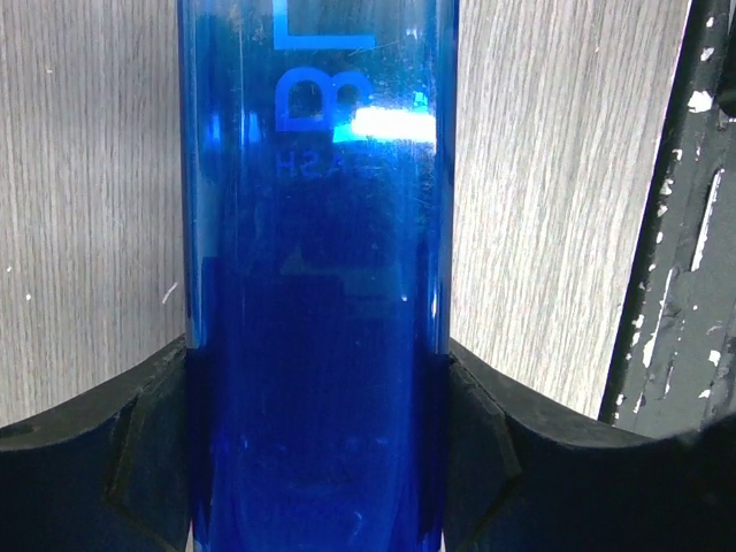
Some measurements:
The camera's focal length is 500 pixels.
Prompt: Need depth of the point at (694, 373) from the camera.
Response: Somewhere near 21.5cm.

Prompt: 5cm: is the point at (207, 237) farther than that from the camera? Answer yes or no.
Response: yes

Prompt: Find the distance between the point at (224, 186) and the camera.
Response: It's roughly 10.5cm from the lens.

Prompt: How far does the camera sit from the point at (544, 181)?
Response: That's 18.9cm.

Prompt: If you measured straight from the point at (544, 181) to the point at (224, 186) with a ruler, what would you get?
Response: Around 12.8cm, point to point.

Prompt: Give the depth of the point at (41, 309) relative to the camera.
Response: Roughly 17.0cm from the viewpoint.

